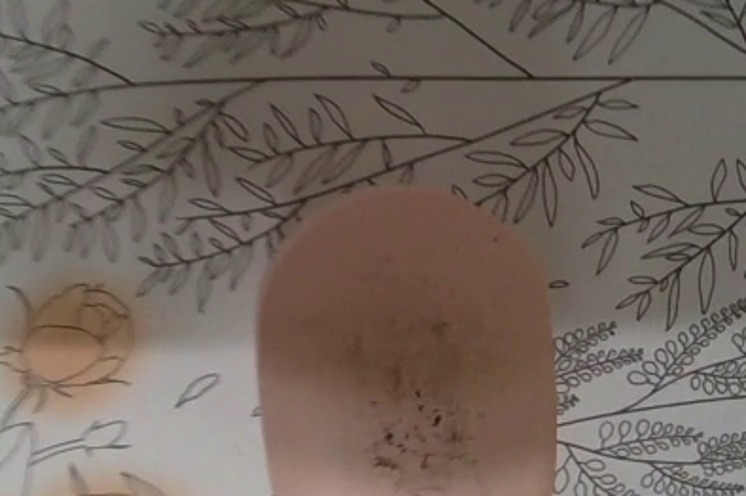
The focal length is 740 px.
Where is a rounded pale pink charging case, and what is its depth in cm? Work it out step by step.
Pixel: (408, 394)
Opposite edges: (261, 402), (552, 388)
Size in pixels = √((552 - 261)² + (402 - 388)²) = 291 px
Physical size ≈ 3.9 cm
Distance = focal length × physical size / size in pixels = 740 × 3.9 / 291 = 9.9 cm
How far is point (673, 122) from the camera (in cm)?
11.8
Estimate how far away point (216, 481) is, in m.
0.13
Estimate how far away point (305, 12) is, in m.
0.11
